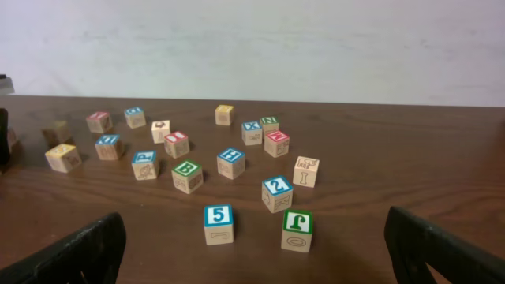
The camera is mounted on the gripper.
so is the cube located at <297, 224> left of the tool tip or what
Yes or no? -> No.
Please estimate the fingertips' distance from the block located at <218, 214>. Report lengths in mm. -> About 191 mm.
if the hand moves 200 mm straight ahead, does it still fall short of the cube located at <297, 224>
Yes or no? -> No.
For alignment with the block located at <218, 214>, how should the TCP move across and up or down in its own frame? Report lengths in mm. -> Left by 35 mm, down by 116 mm.
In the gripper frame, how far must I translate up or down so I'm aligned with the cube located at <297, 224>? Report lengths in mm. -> Down by 118 mm.
